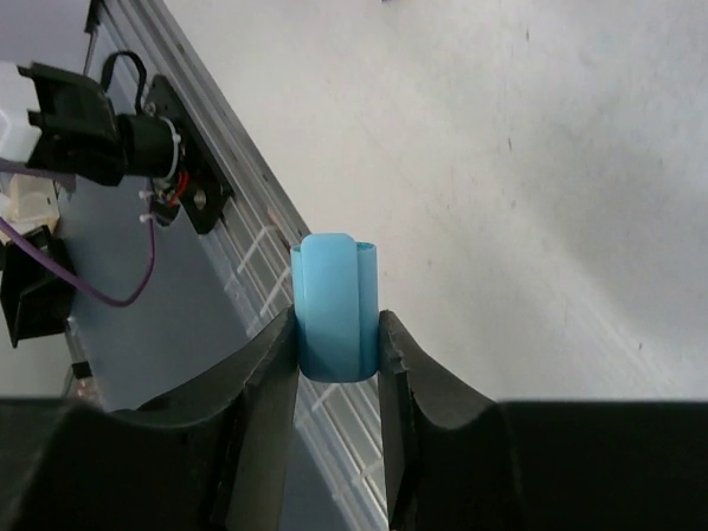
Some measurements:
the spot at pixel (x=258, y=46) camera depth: 407 millimeters
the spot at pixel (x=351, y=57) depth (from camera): 334 millimeters
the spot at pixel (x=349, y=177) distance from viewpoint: 342 millimeters
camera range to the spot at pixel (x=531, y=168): 249 millimeters
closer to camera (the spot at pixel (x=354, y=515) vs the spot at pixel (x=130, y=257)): the spot at pixel (x=354, y=515)
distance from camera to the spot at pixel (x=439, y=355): 297 millimeters
